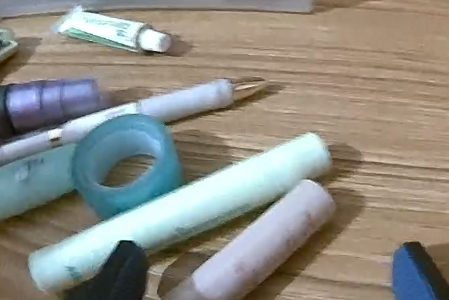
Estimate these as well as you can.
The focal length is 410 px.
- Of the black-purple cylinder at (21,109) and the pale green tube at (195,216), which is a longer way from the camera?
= black-purple cylinder
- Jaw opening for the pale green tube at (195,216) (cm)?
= 1.6
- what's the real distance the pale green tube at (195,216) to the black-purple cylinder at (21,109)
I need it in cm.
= 9.8
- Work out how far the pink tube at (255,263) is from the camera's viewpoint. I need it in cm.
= 11.6
